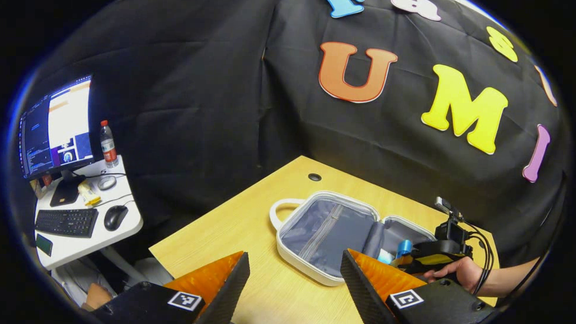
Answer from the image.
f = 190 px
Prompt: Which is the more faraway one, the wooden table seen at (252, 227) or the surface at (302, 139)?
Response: the surface at (302, 139)

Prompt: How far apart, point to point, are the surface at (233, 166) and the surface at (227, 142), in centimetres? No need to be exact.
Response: 15 centimetres

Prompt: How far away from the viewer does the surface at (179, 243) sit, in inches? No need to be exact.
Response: 13 inches

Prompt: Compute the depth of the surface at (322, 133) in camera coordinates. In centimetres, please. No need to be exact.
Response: 78 centimetres

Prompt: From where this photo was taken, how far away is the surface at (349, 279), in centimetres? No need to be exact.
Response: 10 centimetres

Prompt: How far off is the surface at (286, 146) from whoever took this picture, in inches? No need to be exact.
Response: 36 inches

